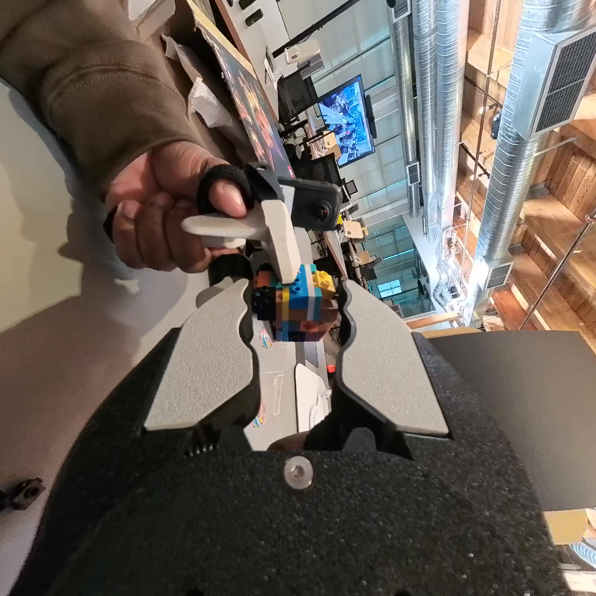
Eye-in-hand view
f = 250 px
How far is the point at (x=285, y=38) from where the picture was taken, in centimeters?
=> That's 449.3 centimeters.
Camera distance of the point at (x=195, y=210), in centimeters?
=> 17.8 centimeters from the camera.
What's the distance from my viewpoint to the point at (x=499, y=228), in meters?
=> Looks like 3.292 meters.
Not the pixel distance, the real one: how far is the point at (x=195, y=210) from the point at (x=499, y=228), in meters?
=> roughly 4.224 meters
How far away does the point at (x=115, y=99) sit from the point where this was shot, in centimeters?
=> About 16.7 centimeters from the camera.
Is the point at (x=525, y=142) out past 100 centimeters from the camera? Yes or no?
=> yes
